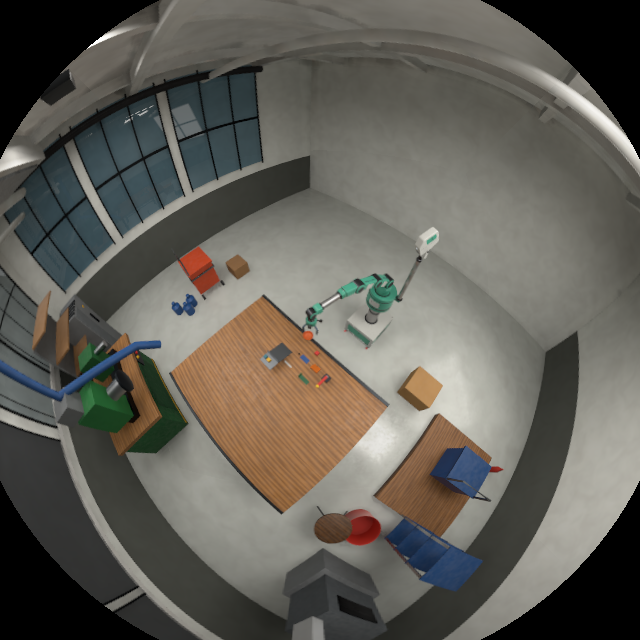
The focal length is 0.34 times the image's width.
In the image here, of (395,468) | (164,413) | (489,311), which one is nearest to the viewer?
(164,413)

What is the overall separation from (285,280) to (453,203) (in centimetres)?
367.7

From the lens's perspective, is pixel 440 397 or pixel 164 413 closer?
pixel 164 413

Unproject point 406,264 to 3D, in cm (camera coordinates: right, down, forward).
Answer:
(179.8, -115.3, 414.2)

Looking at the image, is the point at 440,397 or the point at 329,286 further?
the point at 329,286

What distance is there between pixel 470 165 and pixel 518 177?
0.925 metres

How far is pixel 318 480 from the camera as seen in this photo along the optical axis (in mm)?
1572

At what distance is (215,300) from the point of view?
354.6 centimetres

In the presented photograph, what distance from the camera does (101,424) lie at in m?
1.213

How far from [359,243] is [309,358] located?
316.1cm

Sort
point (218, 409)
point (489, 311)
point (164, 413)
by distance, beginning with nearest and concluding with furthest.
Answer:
1. point (218, 409)
2. point (164, 413)
3. point (489, 311)

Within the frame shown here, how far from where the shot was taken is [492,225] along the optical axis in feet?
9.570

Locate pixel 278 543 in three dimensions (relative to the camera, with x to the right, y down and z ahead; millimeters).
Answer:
(-540, 2906, 1684)

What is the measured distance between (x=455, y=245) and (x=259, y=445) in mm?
4961

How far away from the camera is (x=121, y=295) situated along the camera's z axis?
330.8 cm

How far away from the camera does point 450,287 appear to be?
3.894 m

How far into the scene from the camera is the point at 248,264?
3997 mm

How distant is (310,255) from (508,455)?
210.87 inches

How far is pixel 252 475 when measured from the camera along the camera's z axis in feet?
5.118

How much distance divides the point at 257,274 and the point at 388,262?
2.597m

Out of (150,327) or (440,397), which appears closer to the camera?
(440,397)

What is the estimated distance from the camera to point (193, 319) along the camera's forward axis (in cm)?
333.5

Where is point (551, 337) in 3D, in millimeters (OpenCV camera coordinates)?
(5296, 400, 2869)
